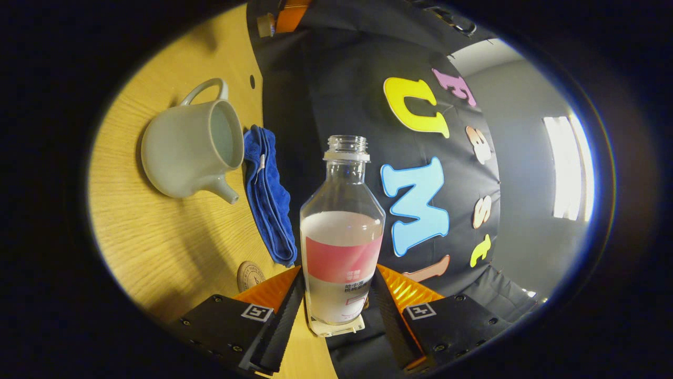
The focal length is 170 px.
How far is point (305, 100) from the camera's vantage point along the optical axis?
49.7 cm

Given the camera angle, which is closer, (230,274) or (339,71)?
(230,274)

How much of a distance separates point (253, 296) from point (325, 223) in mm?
73

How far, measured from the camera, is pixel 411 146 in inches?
22.31

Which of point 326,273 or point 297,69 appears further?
point 297,69

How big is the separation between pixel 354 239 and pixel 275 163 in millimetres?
370

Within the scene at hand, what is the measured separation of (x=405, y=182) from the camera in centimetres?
55.7

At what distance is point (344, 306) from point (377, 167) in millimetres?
494

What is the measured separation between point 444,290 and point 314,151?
3.389ft

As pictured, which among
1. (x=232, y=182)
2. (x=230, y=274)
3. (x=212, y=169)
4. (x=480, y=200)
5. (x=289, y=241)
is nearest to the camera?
(x=212, y=169)

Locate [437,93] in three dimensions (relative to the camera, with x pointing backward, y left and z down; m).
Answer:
(-0.557, -0.475, -0.542)

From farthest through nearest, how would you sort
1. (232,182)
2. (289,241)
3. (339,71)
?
(339,71) → (289,241) → (232,182)

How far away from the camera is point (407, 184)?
55.9cm

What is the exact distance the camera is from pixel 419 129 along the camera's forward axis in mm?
575

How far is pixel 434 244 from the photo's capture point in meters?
0.60

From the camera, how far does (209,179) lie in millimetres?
84

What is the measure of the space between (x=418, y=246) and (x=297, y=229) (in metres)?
0.46

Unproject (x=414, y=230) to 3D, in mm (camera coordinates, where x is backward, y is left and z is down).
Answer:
(-572, -287, 155)

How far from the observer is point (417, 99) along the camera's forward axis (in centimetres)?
55.3

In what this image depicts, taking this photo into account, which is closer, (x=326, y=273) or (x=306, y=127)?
(x=326, y=273)

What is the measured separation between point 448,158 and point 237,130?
2.501 feet

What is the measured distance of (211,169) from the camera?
78 millimetres

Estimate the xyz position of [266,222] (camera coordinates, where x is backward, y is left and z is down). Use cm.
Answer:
(-29.2, 13.1, 5.9)
